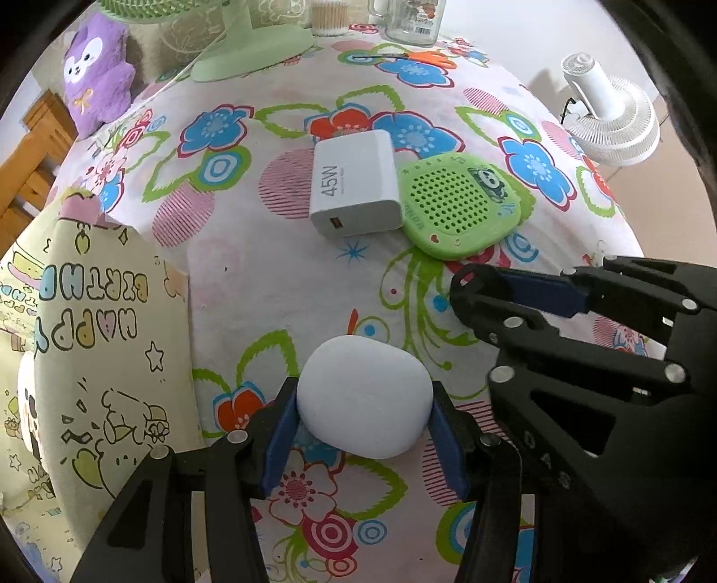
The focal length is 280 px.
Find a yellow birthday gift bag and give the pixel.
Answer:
[90, 341]

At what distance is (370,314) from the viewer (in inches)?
5.52

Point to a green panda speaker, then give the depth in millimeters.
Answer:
[462,209], 151 millimeters

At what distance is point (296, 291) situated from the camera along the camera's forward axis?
0.465 ft

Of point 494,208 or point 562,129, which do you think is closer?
point 494,208

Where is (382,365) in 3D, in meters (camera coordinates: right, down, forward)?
(0.008, 0.020, 0.105)

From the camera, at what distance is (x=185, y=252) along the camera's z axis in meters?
0.14

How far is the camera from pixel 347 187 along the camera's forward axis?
12.6 cm

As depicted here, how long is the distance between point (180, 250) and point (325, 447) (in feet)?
0.48

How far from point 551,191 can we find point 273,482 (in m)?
0.26

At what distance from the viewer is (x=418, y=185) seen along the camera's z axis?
6.08 inches

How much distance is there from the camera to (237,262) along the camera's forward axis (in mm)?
144

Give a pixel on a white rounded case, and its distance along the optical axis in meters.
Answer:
(364, 397), 0.101 meters

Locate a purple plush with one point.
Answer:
[97,81]

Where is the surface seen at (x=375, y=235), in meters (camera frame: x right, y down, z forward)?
(0.008, -0.044, 0.152)

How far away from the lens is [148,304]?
0.309 feet

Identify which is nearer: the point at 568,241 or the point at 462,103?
the point at 568,241

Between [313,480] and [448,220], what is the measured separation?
0.16m

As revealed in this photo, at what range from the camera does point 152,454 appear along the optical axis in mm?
61

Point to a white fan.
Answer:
[610,121]

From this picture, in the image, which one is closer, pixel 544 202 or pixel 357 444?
pixel 357 444

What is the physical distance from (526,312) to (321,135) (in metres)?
0.18
